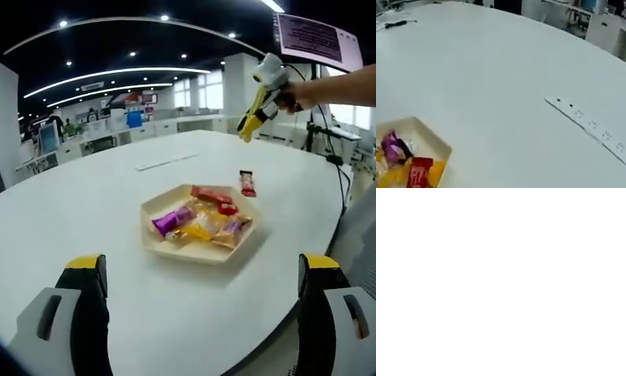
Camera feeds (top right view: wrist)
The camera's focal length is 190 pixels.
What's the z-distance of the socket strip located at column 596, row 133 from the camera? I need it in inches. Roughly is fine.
It's roughly 15 inches from the lens.
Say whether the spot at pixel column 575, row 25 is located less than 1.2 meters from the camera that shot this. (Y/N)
N
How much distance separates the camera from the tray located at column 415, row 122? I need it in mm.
It's about 327 millimeters away.
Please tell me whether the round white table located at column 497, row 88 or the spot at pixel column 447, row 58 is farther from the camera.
The spot at pixel column 447, row 58 sits farther back.
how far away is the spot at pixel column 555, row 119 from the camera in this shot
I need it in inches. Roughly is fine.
Roughly 16 inches from the viewpoint.
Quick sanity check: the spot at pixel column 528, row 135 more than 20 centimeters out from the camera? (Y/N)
Y
